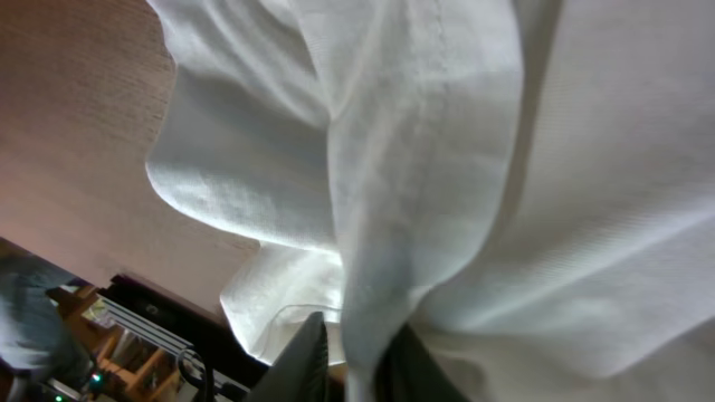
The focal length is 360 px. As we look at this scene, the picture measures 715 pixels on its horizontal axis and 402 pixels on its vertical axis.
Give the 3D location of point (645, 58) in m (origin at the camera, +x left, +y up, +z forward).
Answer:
(-0.052, 0.026, 0.066)

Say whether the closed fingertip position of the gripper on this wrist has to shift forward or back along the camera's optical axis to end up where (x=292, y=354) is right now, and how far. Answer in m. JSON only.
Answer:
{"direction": "back", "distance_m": 0.025}

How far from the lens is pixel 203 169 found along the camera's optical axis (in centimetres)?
10.1

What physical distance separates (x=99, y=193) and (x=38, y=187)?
73mm

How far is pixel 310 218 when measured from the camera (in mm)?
101

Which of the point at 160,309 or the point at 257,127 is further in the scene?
the point at 160,309

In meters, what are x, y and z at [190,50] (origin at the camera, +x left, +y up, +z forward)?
(0.050, 0.045, 0.108)

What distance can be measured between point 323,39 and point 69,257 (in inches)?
14.64

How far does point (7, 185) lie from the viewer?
27.6cm

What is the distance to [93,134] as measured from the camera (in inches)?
7.22

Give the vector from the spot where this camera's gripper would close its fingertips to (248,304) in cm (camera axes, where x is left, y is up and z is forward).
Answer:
(4.1, -0.5, 4.3)

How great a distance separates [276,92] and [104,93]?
108 millimetres

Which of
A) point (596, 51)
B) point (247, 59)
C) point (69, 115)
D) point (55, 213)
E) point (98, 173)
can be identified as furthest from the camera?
point (55, 213)

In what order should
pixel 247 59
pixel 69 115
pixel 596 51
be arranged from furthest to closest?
pixel 69 115 → pixel 247 59 → pixel 596 51

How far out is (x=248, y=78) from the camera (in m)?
0.102

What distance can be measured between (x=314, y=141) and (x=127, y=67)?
0.317 feet

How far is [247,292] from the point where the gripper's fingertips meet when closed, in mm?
58

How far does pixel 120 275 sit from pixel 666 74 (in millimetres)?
367

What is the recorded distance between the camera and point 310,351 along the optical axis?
0.259 ft

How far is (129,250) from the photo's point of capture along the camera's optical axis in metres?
0.264

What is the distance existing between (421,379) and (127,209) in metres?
0.223

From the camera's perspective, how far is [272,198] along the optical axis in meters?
0.101

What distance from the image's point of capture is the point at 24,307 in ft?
3.901

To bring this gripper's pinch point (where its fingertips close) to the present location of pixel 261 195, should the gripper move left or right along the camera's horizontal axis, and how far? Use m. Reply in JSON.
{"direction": "left", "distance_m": 0.026}

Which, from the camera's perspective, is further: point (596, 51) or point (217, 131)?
point (217, 131)

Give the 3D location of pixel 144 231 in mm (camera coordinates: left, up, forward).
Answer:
(139, -19, 233)

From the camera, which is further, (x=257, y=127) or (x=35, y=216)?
(x=35, y=216)
